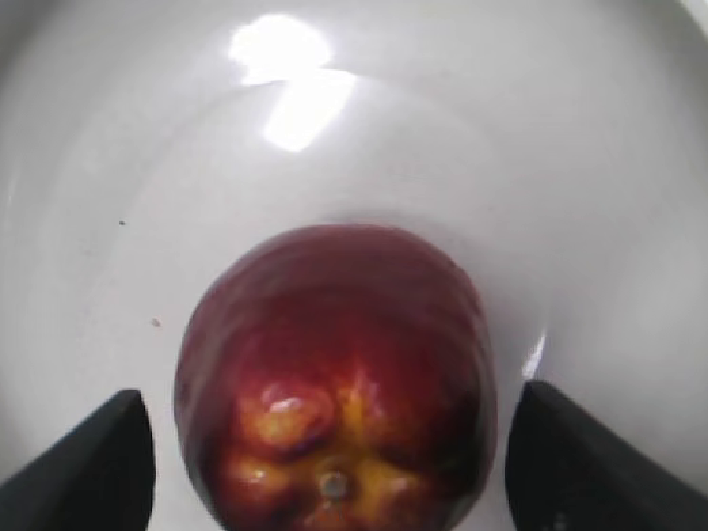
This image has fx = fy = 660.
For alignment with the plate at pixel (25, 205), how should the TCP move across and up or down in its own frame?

7.8 cm left, 2.4 cm up

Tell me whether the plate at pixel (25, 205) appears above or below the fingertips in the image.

above

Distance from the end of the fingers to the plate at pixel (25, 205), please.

10.7 cm

